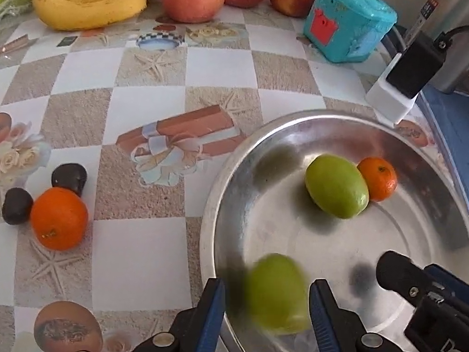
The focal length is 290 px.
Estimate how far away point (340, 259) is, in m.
0.205
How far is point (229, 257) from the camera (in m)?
0.169
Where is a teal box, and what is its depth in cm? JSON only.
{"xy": [347, 22], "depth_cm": 24.3}
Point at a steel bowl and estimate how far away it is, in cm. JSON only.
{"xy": [435, 182], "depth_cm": 22.8}
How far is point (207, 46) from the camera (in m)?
0.256
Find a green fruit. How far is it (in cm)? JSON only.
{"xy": [336, 186], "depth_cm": 19.2}
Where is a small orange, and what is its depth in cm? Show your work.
Pixel: (376, 178)
Edges: (372, 156), (387, 198)
Size in pixels = sqrt((387 - 372)^2 + (198 - 156)^2) = 45 px
Physical size: about 3.5 cm
Distance = focal length * physical size / size in pixels = 290 * 3.5 / 45 = 22.6 cm
